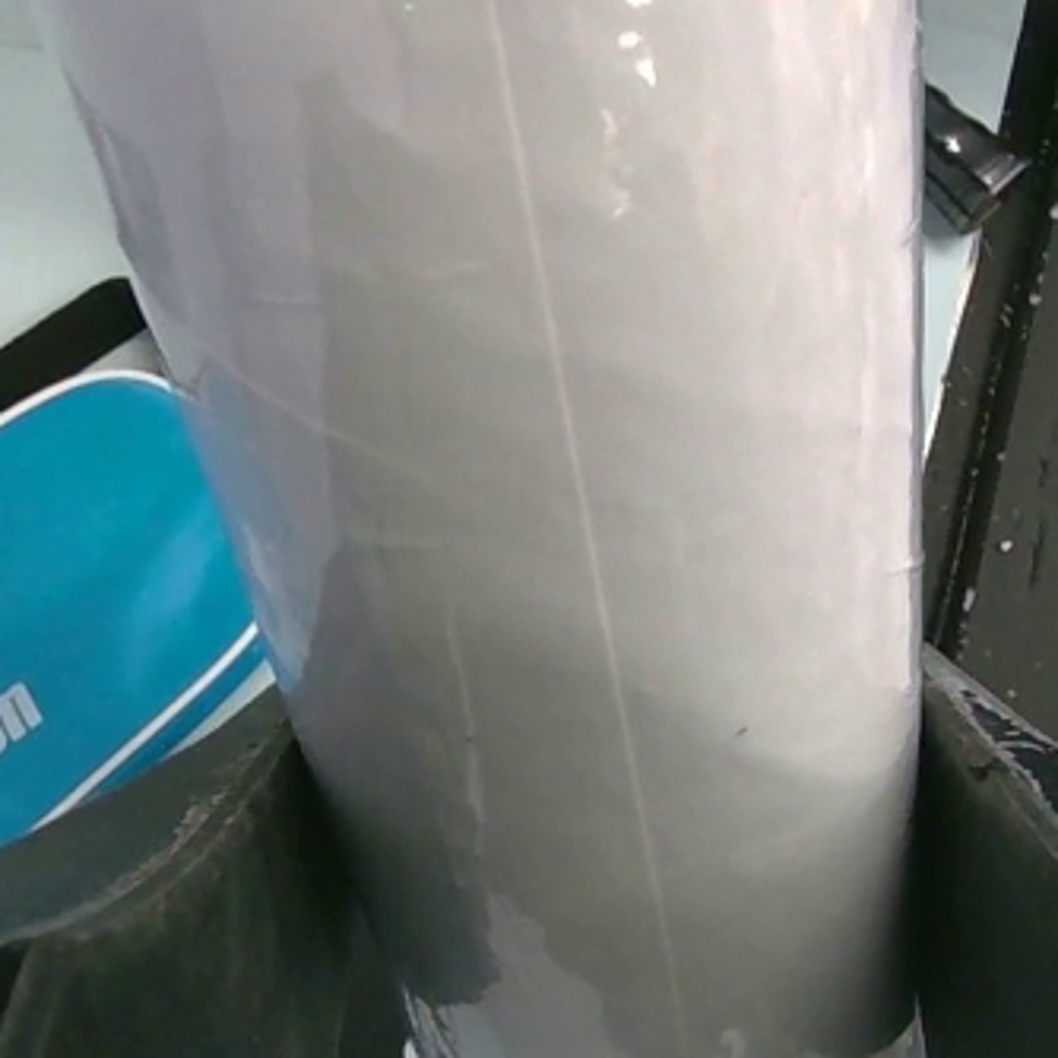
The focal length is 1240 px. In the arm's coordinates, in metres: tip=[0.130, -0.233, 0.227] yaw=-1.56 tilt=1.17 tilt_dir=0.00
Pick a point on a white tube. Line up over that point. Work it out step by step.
White tube: at (495, 71)
Spot straight below the gripper: (641, 669)
Offset right in the image ≈ -0.009 m
Offset up in the image ≈ 0.019 m
Image right, in the arm's axes = (cos(yaw), sin(yaw)) = (cos(-1.56), sin(-1.56)) = (0.011, -1.000)
Image up, in the arm's axes = (-sin(yaw), cos(yaw)) = (1.000, 0.011)
Move = offset right × image right + offset up × image up = -0.009 × (0.011, -1.000) + 0.019 × (1.000, 0.011) = (0.019, 0.009) m
New position = tip + move = (0.130, -0.233) + (0.019, 0.009) = (0.149, -0.224) m
Distance to move = √(0.019² + 0.009²) = 0.021 m
Lined up before moving (within 0.02 m)? 0.021 ≥ 0.02, so no
